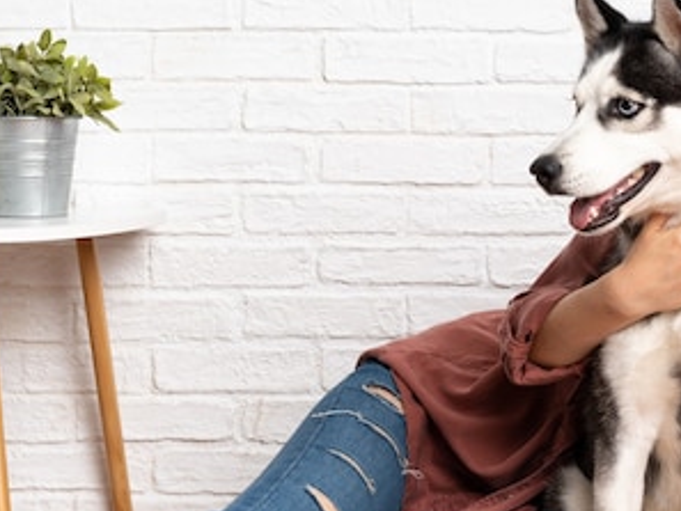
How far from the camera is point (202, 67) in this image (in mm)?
2649

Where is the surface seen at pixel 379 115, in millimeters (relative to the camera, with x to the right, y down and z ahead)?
(64, -228, 2636)

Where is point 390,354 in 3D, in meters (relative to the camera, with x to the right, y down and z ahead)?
(0.07, 0.14, 2.23)

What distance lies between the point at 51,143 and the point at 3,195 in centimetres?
11

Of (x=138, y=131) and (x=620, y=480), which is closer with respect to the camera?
(x=620, y=480)

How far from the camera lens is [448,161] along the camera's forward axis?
2.64m

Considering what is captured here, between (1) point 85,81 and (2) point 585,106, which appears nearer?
(2) point 585,106

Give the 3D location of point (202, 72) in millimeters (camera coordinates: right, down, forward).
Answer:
(-226, -301, 2651)

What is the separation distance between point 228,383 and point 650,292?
107cm

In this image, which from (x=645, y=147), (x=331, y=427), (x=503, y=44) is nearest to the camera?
(x=645, y=147)

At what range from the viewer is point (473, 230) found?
104 inches

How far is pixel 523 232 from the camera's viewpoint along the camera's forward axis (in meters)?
2.65

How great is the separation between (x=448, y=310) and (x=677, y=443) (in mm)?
822

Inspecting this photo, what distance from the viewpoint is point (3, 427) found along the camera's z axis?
102 inches

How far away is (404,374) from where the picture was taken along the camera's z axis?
221cm

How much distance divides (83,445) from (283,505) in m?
0.85

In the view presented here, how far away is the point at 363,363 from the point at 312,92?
558 mm

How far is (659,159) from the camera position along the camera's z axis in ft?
5.77

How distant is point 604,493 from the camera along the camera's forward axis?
186cm

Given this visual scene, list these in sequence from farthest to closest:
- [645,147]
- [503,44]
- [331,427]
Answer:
[503,44] > [331,427] > [645,147]

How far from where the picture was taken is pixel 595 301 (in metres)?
1.88

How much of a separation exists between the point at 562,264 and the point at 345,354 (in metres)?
0.62
